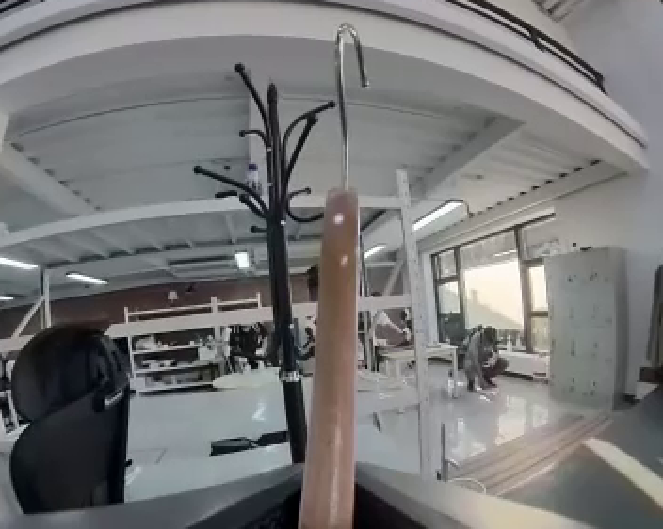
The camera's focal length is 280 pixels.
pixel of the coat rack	(279,287)
